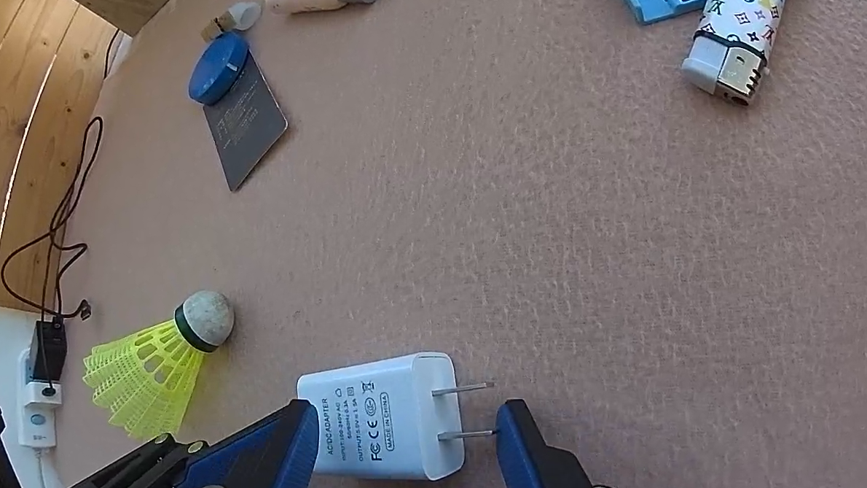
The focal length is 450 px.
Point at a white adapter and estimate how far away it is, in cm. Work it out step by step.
Position in the image: (388, 419)
Endpoints: (389, 359), (412, 478)
Span in pixels = sqrt((412 - 389)^2 + (478 - 359)^2) = 121 px
Real span: about 3.4 cm
Depth = focal length * real span / span in pixels = 450 * 3.4 / 121 = 12.6 cm
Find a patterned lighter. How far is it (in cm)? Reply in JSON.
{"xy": [724, 63], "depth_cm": 8.7}
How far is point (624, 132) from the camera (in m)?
0.113
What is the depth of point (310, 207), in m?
0.181
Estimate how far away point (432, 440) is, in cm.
11.7
